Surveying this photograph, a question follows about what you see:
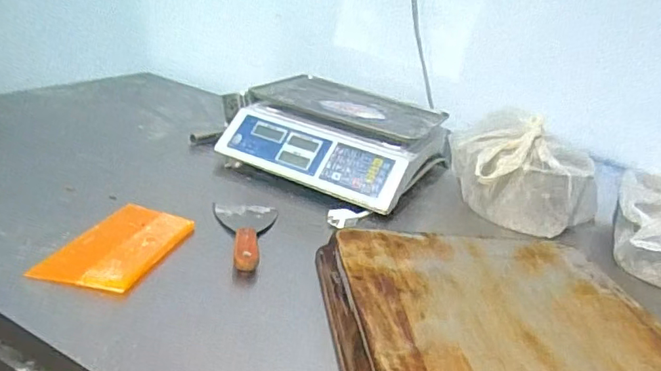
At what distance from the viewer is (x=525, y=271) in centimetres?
65.2

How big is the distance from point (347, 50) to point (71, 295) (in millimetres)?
802

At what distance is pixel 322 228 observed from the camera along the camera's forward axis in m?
0.765

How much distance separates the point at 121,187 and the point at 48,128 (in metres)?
0.259

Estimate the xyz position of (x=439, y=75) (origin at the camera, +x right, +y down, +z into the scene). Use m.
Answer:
(0.224, -0.226, 1.068)

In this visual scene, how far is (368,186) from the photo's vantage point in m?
0.828

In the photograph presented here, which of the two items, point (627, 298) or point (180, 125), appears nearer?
point (627, 298)

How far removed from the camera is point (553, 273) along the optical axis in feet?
2.165

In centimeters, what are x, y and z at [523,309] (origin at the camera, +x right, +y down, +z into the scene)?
(21.5, 13.9, 57.5)

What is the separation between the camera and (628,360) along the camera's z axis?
0.519m

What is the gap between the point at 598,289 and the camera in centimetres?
64.0

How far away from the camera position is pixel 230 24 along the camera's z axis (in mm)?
1325

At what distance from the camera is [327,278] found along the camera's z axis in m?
0.630

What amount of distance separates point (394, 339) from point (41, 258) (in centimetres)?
41.3

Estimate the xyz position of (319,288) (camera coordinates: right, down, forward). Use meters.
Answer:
(-0.013, 0.125, 0.629)

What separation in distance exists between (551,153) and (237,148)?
20.65 inches

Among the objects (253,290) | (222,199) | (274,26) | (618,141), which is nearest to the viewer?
(253,290)

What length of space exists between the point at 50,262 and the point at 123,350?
0.556 ft

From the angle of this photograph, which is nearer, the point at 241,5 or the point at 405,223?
the point at 405,223

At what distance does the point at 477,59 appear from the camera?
41.38 inches

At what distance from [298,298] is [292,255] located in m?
0.099

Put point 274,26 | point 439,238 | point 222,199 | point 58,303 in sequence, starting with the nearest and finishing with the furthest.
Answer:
point 58,303, point 439,238, point 222,199, point 274,26

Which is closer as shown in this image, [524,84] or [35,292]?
[35,292]
